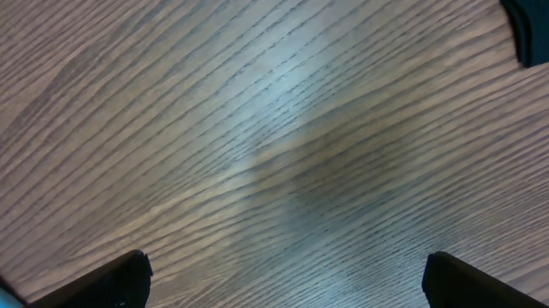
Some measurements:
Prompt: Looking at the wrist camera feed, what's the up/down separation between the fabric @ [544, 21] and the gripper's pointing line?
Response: Up by 7.4cm

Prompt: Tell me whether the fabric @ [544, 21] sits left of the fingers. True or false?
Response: False

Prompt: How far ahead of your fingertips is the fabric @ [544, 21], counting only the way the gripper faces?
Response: 11.8cm

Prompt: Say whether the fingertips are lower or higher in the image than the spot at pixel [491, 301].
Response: Higher

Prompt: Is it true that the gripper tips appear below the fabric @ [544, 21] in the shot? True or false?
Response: True

